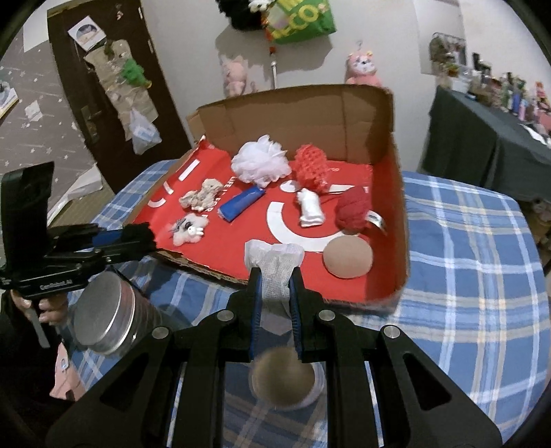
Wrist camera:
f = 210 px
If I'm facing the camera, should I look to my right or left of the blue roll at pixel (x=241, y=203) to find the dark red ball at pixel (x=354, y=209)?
left
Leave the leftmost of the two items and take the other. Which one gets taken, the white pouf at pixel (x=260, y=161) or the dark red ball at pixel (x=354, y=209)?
the dark red ball
